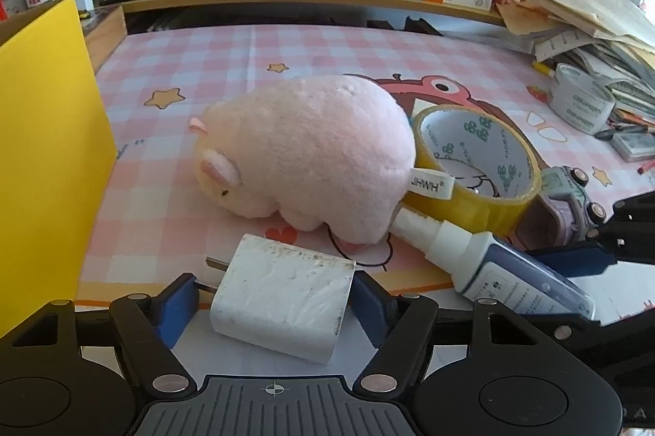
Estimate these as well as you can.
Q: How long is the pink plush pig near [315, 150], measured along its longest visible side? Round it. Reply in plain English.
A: Approximately 10 cm.
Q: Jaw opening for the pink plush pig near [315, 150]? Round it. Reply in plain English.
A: 7 cm or so.
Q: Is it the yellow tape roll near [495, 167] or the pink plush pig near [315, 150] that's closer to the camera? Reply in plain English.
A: The pink plush pig sits closer.
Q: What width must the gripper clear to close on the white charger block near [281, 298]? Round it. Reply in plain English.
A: Maybe 5 cm.
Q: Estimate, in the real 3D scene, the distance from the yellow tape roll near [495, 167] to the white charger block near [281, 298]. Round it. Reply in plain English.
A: Close to 18 cm.
